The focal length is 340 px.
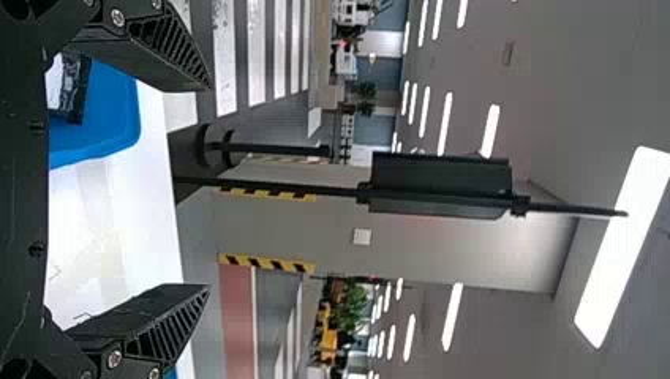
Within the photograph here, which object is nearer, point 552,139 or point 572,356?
point 572,356

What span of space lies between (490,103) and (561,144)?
70.85 inches

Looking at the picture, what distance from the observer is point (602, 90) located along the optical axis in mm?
2319

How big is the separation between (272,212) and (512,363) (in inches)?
107.06

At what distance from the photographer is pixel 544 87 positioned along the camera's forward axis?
3112 mm

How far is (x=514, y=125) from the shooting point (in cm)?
364.1

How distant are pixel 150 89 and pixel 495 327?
4.107 m

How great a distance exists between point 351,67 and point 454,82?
3912mm

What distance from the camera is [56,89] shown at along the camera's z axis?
13.72 inches

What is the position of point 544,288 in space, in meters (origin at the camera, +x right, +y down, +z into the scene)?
(1.632, 0.782, 2.648)

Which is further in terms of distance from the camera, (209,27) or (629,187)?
(209,27)

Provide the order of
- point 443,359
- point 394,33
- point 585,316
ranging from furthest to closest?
point 394,33 > point 443,359 > point 585,316

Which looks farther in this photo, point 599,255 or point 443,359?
point 443,359

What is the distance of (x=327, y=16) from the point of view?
7.119 meters

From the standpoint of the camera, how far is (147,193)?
0.581 meters

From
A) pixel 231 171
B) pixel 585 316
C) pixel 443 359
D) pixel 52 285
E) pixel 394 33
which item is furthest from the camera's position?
pixel 394 33

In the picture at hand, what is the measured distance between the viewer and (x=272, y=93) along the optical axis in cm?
405.6

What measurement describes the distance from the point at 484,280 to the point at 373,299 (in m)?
8.993

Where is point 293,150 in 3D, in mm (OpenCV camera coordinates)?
(-312, -277, 2532)

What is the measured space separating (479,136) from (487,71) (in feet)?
2.910

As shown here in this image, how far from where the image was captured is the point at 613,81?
222.5 cm

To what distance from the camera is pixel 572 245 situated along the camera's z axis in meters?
2.489

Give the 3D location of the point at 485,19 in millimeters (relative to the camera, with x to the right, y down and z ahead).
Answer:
(2164, -2429, 4878)
